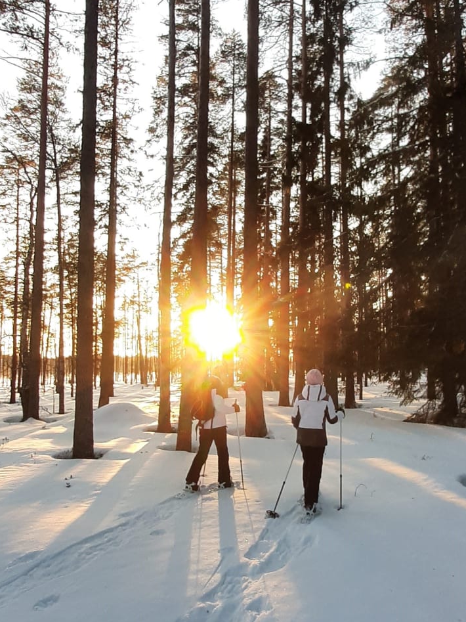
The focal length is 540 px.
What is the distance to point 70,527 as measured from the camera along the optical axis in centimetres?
611

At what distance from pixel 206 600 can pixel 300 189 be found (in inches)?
503

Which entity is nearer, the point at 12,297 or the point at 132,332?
the point at 12,297

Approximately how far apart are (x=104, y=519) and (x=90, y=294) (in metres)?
5.11

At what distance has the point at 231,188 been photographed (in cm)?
2267

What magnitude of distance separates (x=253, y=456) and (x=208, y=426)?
2.75 meters

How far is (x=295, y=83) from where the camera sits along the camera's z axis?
19.2 metres

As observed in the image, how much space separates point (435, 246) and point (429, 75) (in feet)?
13.1

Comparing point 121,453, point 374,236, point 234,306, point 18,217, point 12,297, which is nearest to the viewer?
point 121,453

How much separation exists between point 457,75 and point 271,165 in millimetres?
6502

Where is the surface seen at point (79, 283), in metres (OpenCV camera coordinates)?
(-2.84, -0.51, 10.42)

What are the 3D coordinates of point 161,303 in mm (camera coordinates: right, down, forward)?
(-2065, -198, 16260)

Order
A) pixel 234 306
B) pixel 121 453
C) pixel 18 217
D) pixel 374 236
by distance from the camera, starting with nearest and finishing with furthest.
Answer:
1. pixel 121 453
2. pixel 374 236
3. pixel 234 306
4. pixel 18 217

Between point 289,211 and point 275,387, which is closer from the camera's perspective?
point 289,211

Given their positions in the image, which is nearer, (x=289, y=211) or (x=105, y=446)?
(x=105, y=446)

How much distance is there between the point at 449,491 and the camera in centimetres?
665

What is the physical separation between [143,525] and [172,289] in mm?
14637

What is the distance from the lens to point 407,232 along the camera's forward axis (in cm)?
1274

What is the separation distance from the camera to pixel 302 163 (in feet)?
49.8

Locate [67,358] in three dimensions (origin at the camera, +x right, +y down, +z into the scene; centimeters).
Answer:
(-1363, 404, 4630)

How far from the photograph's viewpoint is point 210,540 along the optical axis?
5556 millimetres

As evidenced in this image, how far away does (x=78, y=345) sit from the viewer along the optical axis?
1024 centimetres

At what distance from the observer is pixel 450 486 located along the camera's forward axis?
6895 mm
